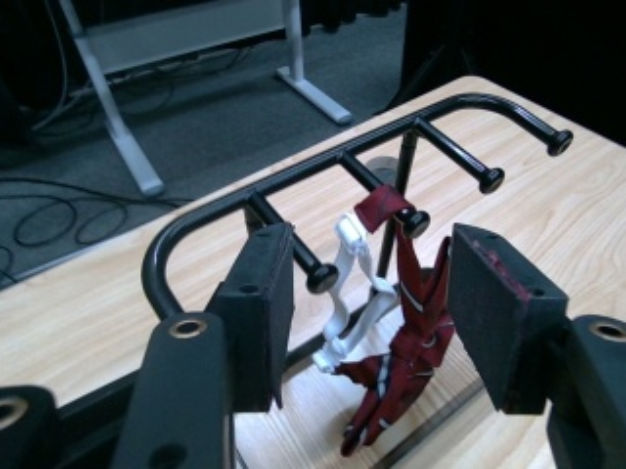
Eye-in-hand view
Operator: Which of the spot at pixel <167, 65> or the spot at pixel <57, 155> is the shorter distance from the camera?
Robot: spot at pixel <57, 155>
Operator: Can you see whether the spot at pixel <323, 192> or the spot at pixel <134, 69> is farther from the camera?
Robot: spot at pixel <134, 69>
Operator: Find the distance between the spot at pixel <536, 378> and the spot at pixel <323, 192>. Measure in cm. A rough figure will do.
Robot: 38
